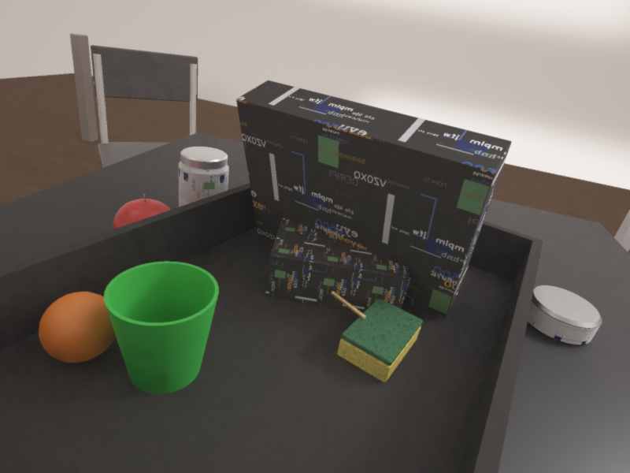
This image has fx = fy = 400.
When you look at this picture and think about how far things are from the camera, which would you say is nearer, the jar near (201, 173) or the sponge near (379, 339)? the sponge
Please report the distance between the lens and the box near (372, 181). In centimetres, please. 42.6 centimeters
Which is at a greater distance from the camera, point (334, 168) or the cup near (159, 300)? point (334, 168)
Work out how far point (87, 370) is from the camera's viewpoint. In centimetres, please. 35.0 centimeters
